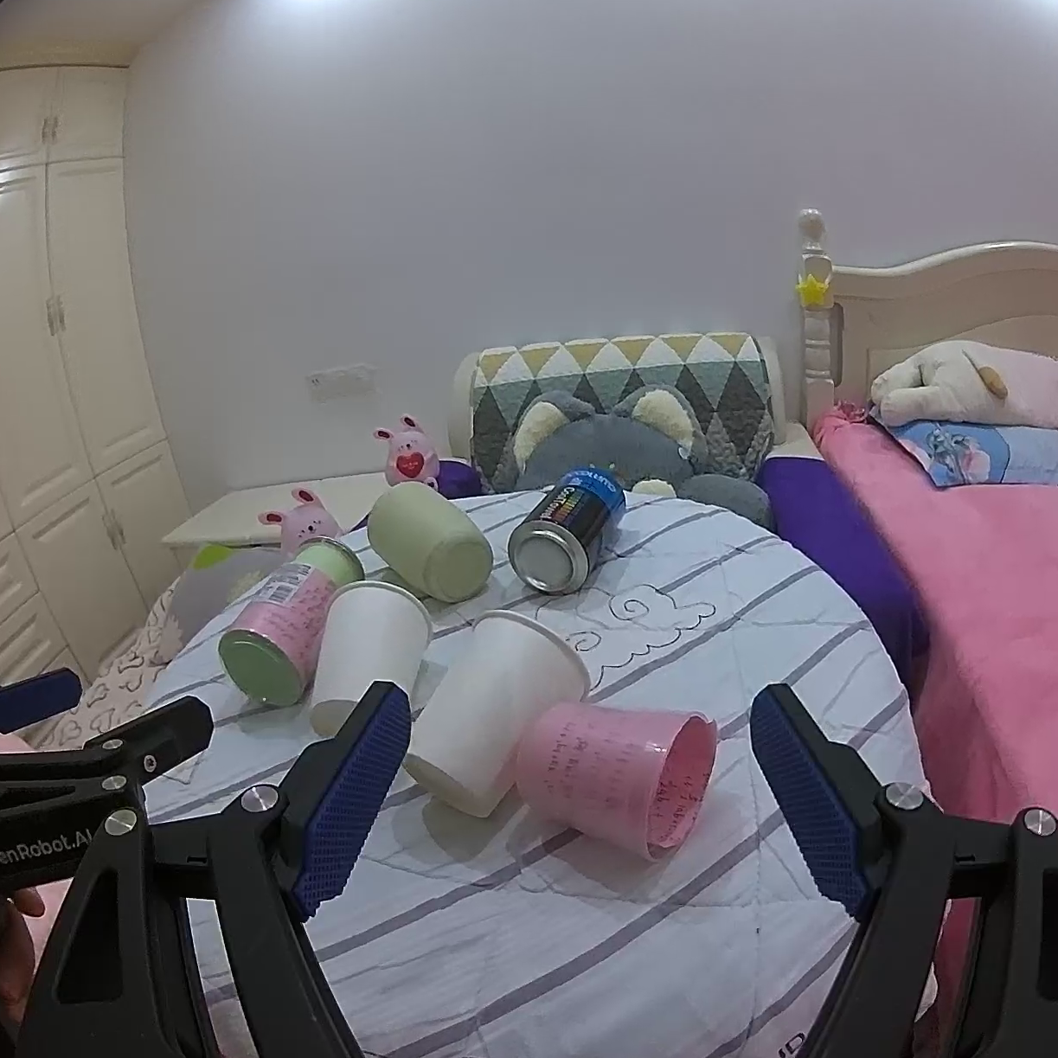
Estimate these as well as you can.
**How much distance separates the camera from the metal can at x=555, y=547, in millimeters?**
382

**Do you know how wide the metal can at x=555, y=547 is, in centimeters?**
6.0

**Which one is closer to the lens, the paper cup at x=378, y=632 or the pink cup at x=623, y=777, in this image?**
pink cup

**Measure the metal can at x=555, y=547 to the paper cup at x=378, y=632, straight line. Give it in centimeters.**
14.4

